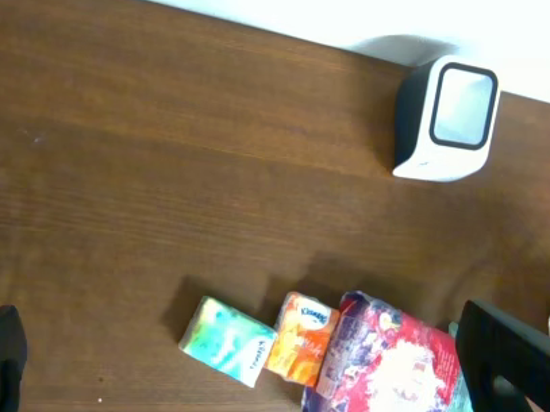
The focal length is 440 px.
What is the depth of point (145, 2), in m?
0.47
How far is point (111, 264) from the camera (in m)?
0.41
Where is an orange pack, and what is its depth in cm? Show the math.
Position in the image: (307, 319)
Edges: (287, 380), (314, 299)
Span in pixels = √((314 − 287)² + (380 − 299)²) = 85 px
Real span ≈ 7.8 cm
Depth = focal length × real span ÷ span in pixels = 440 × 7.8 ÷ 85 = 40.4 cm
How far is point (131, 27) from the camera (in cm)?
45.9
